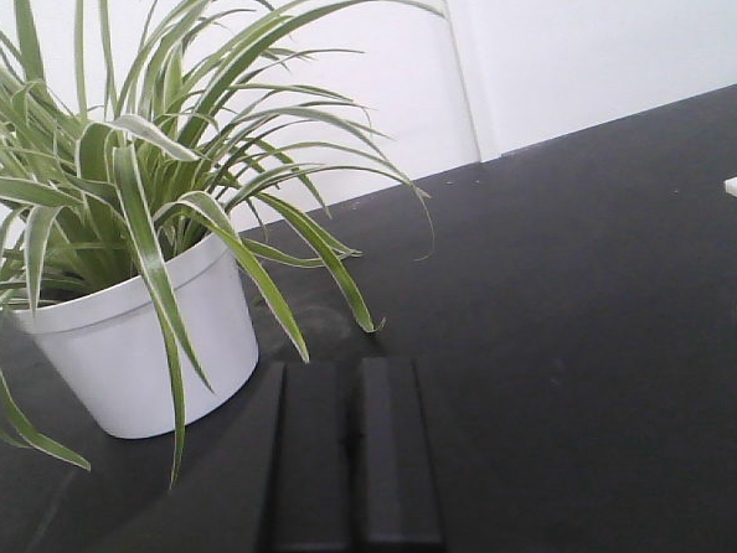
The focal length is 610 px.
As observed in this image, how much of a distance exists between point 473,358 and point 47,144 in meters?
0.334

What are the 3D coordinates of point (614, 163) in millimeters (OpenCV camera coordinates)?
(275, -127, 692)

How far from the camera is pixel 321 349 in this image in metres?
0.502

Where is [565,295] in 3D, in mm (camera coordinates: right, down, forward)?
(152, 15, 479)

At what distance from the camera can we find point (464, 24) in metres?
0.759

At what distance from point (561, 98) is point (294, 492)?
0.817 m

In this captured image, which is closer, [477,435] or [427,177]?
[477,435]

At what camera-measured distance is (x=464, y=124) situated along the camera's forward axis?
0.816 meters

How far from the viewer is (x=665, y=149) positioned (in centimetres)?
69.0

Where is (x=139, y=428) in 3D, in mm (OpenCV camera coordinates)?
(-168, 112, 450)

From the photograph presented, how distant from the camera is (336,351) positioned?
49.3 centimetres

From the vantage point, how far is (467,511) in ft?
0.247

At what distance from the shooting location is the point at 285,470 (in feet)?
0.291

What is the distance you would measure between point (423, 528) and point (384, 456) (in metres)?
0.015

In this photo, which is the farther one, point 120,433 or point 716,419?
point 120,433

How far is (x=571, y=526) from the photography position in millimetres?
303

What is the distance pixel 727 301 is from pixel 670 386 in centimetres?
9.7

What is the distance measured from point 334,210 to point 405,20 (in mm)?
255

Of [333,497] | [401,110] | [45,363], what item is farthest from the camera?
[401,110]

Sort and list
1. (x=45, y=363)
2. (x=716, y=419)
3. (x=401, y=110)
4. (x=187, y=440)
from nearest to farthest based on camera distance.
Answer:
(x=716, y=419)
(x=187, y=440)
(x=45, y=363)
(x=401, y=110)

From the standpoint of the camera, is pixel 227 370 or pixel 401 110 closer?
pixel 227 370

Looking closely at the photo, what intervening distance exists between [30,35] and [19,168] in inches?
3.95

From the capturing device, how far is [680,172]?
623 millimetres
